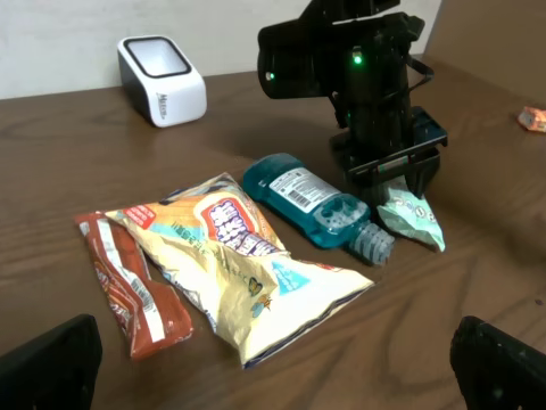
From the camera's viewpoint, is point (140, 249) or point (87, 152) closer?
point (140, 249)

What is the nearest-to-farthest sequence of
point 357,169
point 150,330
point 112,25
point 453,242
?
point 150,330
point 357,169
point 453,242
point 112,25

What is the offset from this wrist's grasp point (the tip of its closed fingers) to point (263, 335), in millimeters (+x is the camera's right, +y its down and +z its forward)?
(-5, 51, 146)

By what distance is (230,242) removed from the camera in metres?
0.30

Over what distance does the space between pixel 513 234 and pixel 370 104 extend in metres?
0.28

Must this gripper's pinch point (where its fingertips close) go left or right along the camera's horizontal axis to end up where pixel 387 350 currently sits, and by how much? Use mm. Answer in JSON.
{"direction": "right", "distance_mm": 94}

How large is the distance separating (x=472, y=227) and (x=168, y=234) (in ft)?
1.16

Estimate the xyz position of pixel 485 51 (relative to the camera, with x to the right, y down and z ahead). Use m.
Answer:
(0.515, -0.372, 0.889)

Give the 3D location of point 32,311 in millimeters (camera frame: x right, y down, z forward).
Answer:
(-185, 82, 281)

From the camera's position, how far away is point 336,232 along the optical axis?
1.176ft

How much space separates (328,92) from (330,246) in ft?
0.48

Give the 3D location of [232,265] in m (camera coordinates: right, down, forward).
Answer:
(-0.031, 0.047, 0.286)

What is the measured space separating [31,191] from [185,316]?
0.24 m

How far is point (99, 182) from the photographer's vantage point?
1.346 ft

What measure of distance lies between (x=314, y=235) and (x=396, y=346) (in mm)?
125

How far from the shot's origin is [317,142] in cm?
55.0

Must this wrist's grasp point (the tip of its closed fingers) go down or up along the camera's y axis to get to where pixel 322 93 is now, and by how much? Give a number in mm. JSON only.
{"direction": "up", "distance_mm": 134}

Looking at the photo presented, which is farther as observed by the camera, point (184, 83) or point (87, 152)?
point (184, 83)

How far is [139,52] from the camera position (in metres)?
0.51

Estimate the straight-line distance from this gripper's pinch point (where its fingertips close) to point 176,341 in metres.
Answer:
0.19

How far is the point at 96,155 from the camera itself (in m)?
0.45

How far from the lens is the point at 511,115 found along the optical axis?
761 mm

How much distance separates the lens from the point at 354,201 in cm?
37.9

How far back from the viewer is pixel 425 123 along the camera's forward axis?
35.1 cm

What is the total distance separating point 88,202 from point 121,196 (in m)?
0.03

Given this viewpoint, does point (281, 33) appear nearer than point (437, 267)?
Yes

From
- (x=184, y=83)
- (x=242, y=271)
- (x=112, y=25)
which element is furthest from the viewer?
(x=112, y=25)
